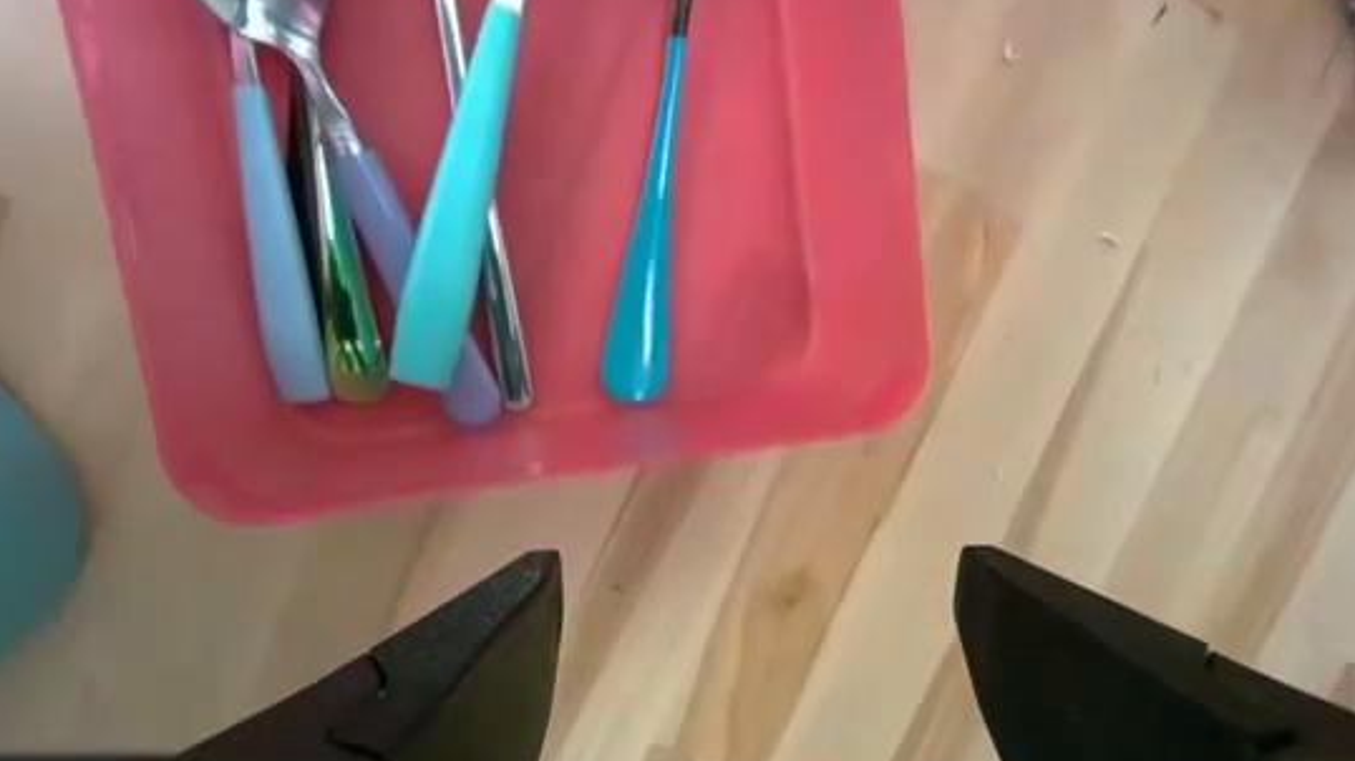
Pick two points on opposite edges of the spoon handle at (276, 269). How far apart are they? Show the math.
Real size: about 10.0 cm
Edge pixels: (232, 44), (303, 403)
Apparent size = sqrt((303 - 232)^2 + (403 - 44)^2) = 366 px
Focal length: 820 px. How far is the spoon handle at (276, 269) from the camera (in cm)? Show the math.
Distance = focal length * real size / apparent size = 820 * 10.0 / 366 = 22.4 cm
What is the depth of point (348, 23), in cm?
23.6
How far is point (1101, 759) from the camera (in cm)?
7.6
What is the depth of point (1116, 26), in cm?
27.3
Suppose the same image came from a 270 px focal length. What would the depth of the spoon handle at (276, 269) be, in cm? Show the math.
Distance = focal length * real size / apparent size = 270 * 10.0 / 366 = 7.4 cm
